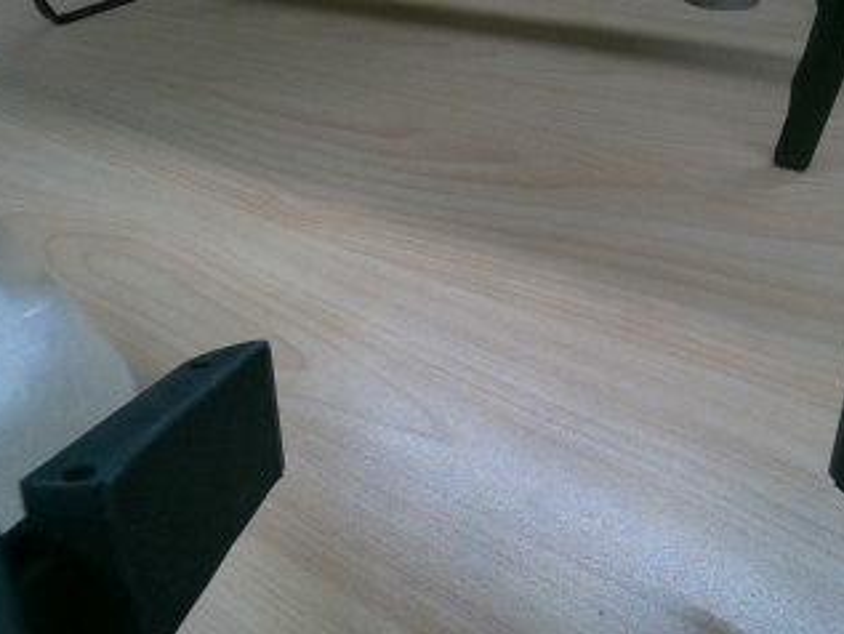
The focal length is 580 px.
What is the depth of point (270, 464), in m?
0.090
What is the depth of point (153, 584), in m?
0.062
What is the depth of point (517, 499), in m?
0.142
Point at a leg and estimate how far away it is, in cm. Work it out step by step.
Position in the image: (818, 81)
Endpoints: (794, 73), (840, 88)
Apparent size = sqrt((840 - 794)**2 + (88 - 73)**2) = 48 px
Actual size ~ 1.8 cm
Depth = focal length * actual size / apparent size = 580 * 1.8 / 48 = 21.8 cm
